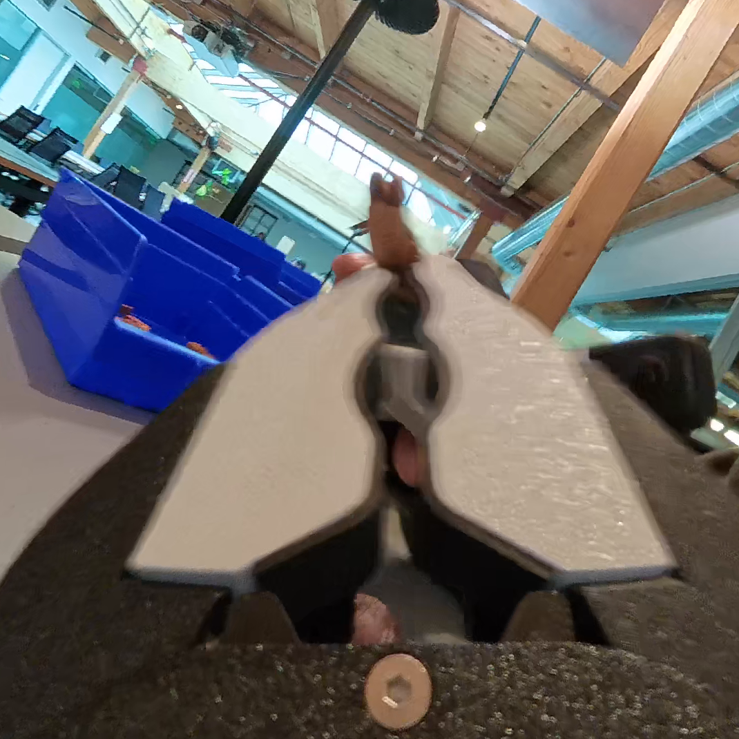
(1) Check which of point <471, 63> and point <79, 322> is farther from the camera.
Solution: point <471, 63>
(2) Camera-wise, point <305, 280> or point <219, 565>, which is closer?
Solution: point <219, 565>
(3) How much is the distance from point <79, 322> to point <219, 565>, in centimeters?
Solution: 35.2
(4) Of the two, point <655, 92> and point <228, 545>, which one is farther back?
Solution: point <655, 92>
